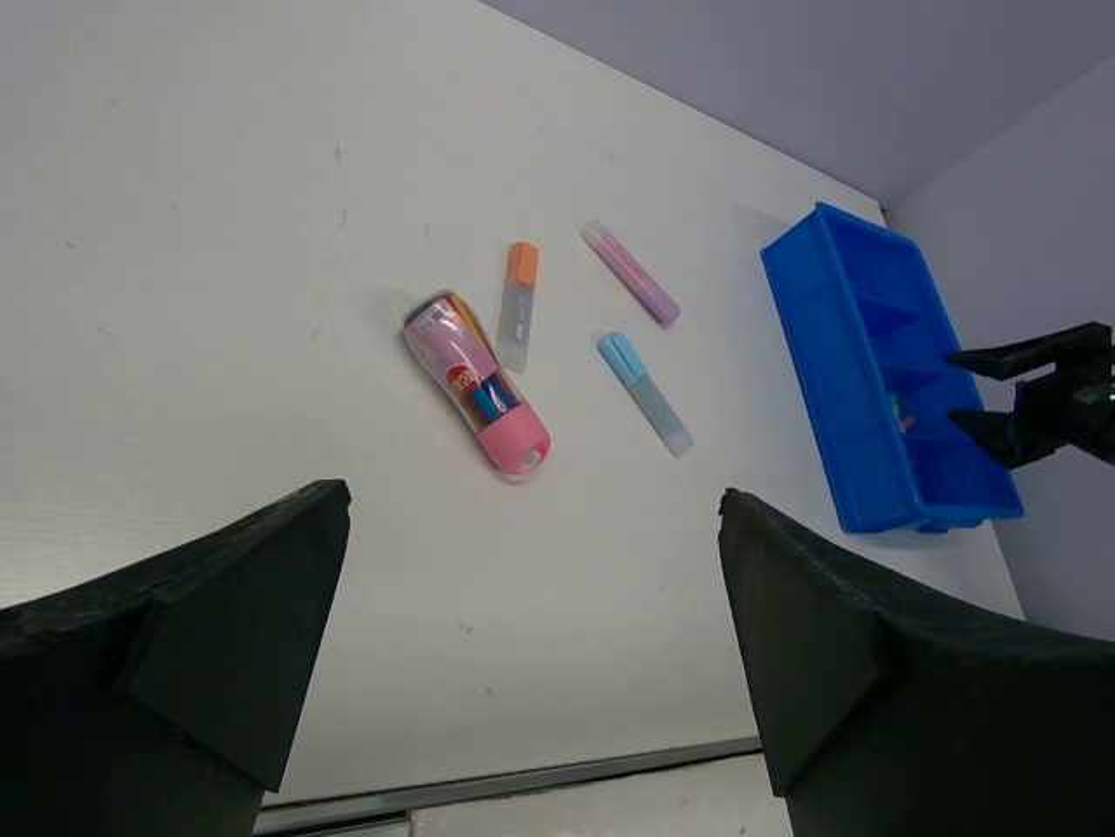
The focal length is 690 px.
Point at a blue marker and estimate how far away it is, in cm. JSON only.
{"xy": [645, 393], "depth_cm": 58.0}
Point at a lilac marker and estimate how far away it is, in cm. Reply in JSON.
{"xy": [641, 285], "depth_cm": 62.0}
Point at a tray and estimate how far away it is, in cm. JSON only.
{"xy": [849, 419], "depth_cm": 66.4}
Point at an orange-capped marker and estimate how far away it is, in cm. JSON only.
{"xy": [520, 306], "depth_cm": 53.4}
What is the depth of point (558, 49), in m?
0.721
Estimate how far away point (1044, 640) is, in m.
0.067
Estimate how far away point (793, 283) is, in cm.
73.6
